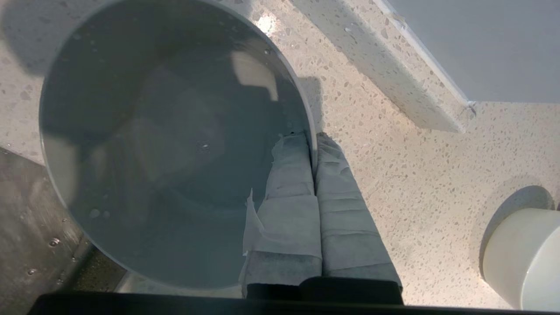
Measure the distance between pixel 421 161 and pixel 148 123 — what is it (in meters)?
0.208

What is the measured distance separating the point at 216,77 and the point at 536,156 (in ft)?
1.055

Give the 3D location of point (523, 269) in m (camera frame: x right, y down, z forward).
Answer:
(0.217, 0.100, 0.250)

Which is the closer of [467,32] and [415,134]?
[467,32]

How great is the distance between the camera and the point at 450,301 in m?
0.286

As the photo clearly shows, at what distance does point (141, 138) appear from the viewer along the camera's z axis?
0.530 feet

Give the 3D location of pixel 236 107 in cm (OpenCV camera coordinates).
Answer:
(-2.6, -2.9, 16.4)

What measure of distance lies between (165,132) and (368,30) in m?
0.128

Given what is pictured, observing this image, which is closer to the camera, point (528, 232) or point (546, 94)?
point (546, 94)

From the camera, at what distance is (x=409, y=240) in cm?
25.0

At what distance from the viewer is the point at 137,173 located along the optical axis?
160 millimetres

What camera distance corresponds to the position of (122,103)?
0.149 meters

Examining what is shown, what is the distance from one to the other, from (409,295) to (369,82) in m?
0.204

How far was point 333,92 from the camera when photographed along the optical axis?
7.63 inches

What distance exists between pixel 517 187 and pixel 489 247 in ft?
0.219

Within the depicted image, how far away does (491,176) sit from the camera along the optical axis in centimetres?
26.7

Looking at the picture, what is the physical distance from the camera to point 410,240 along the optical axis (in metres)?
0.250

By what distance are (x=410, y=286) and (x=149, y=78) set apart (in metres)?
0.276

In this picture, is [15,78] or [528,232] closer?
[15,78]

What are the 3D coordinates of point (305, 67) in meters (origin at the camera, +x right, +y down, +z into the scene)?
(0.016, -0.059, 0.183)

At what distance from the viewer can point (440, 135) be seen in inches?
9.23
